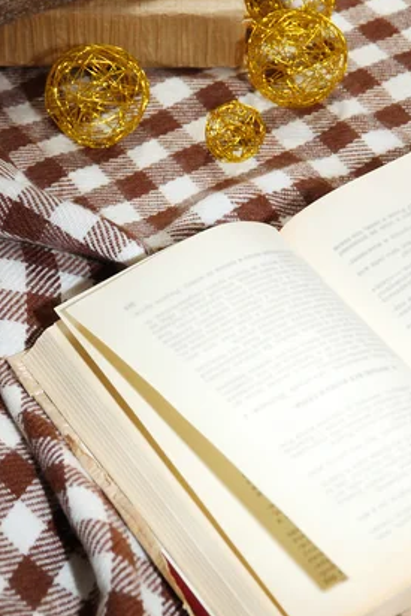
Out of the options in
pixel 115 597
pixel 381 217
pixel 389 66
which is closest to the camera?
pixel 115 597

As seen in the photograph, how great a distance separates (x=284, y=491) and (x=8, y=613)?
0.54 ft

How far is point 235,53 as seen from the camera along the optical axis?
839 mm

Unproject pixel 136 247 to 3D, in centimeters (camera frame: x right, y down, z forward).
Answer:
(-5, -4, 71)

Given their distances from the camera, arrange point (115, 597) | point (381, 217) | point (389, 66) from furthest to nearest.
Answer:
point (389, 66) → point (381, 217) → point (115, 597)

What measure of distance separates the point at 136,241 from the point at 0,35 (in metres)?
0.22

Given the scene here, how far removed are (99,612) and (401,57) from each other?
52 cm

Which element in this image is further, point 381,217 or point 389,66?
point 389,66

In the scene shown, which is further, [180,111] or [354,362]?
[180,111]

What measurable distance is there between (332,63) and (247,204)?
0.47ft

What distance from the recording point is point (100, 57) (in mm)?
789

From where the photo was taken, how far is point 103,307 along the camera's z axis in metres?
0.65

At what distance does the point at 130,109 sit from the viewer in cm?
82

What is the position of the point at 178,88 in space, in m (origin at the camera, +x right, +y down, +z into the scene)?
(-0.02, -0.17, 0.84)

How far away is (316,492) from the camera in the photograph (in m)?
0.58

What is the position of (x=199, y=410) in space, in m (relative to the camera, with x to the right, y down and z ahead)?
(0.00, 0.06, 0.61)

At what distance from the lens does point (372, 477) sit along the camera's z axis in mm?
586

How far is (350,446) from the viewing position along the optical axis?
1.96 feet

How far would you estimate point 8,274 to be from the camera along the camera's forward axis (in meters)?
0.70

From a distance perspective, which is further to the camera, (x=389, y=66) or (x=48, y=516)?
(x=389, y=66)

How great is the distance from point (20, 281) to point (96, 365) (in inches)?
3.8

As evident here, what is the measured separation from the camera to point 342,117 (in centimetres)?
83

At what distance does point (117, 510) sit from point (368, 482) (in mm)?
143
